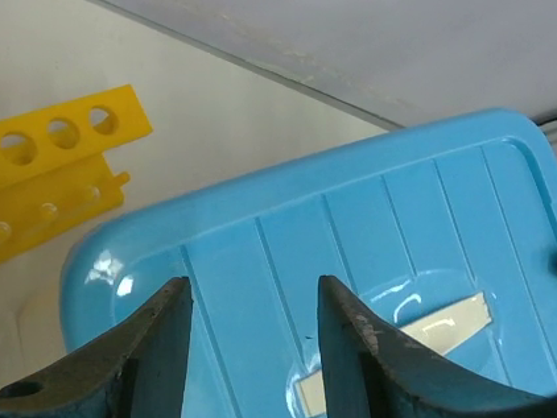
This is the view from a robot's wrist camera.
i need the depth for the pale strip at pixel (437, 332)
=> ~0.302 m
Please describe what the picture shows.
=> The picture shows two dark gripper fingers above a blue grooved tray containing a pale strip, with a perforated piece beside the tray on a light surface.
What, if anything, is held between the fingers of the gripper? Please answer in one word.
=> Nothing
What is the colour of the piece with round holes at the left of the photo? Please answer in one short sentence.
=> The piece with round holes is yellow.
